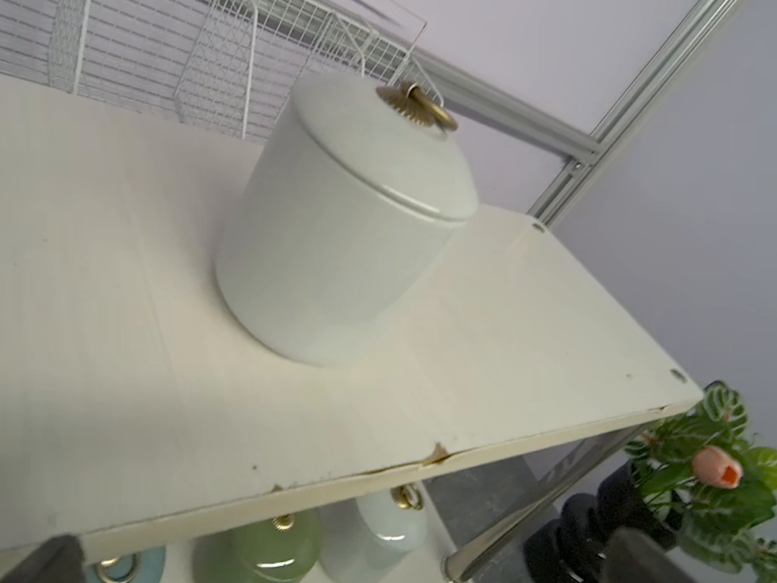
The white canister at pixel (x=360, y=198) is roughly 3 inches across.
Physically, the white canister at pixel (x=360, y=198) is about 4 inches in length.
